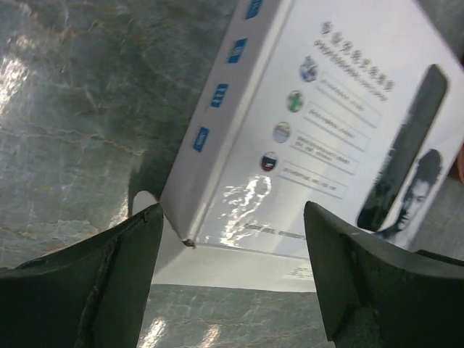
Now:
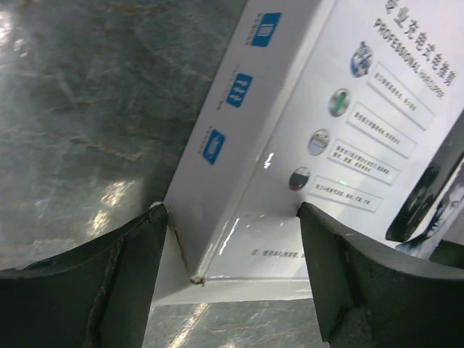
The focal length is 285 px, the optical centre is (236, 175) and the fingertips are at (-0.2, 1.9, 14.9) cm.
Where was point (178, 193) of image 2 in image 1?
[175, 180]
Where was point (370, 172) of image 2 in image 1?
[332, 162]
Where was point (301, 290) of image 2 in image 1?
[286, 276]
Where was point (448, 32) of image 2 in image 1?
[380, 52]
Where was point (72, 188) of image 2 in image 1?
[90, 176]
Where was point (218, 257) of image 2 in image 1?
[205, 224]
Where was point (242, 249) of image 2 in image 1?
[226, 219]
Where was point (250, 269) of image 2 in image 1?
[234, 239]
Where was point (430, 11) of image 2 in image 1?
[362, 34]
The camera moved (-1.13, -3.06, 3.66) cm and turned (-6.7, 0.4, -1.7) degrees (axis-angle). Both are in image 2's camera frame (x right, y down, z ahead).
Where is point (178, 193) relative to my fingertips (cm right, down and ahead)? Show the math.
Match in image 1: (175, 180)
Lens distortion: small
Without the rotation = (175, 180) rotated by (6.7, -0.4, 1.7) degrees = (173, 145)
Disparity in y = 145 − 193 = -48 px
Pixels from centre = 145 − 175 = -30 px
Depth = (focal length × move down − pixels from centre × move ahead) / disparity = (285 × (-3.06) − (-30) × 3.66) / (-48) = (-872.1 − (-109.8)) / (-48) = -762.3 / (-48) = 15.9 cm
Right of the camera = (x − centre x) × depth / focal length = (178 − 236) × 15.9 / 285 = -3.2 cm
Down from the camera = (y − centre y) × depth / focal length = (193 − 175) × 15.9 / 285 = 1.0 cm
Offset = (right, down, depth) − fingertips = (-3.2, 1.0, 15.9) − (-0.2, 1.9, 14.9) = (-3.0, -0.9, 1.0) cm
Between the fingers? maybe
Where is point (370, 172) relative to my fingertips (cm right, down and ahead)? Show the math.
Match in image 1: (332, 162)
Lens distortion: small
Without the rotation = (332, 162) rotated by (6.7, -0.4, 1.7) degrees = (332, 131)
Disparity in y = 131 − 172 = -41 px
Pixels from centre = 131 − 175 = -44 px
Depth = (focal length × move down − pixels from centre × move ahead) / disparity = (285 × (-3.06) − (-44) × 3.66) / (-41) = (-872.1 − (-161.04)) / (-41) = -711.06 / (-41) = 17.3 cm
Right of the camera = (x − centre x) × depth / focal length = (370 − 236) × 17.3 / 285 = 8.1 cm
Down from the camera = (y − centre y) × depth / focal length = (172 − 175) × 17.3 / 285 = -0.2 cm
Offset = (right, down, depth) − fingertips = (8.1, -0.2, 17.3) − (-0.2, 1.9, 14.9) = (8.3, -2.1, 2.4) cm
Between the fingers? no
